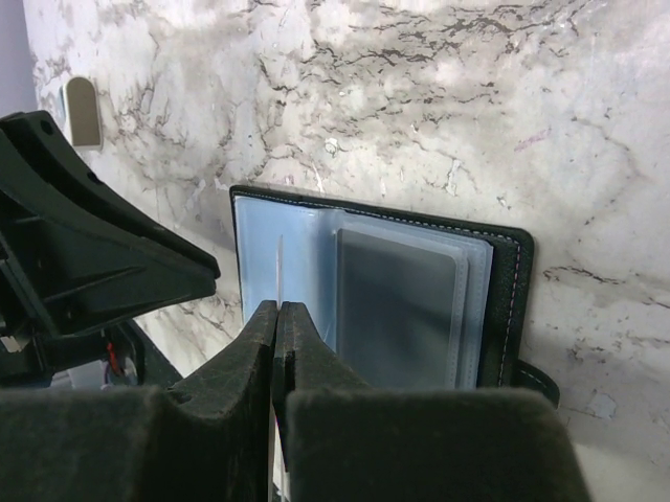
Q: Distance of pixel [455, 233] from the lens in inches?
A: 5.8
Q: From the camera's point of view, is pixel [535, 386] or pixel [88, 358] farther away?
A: pixel [88, 358]
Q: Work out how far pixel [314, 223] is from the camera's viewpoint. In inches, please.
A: 7.4
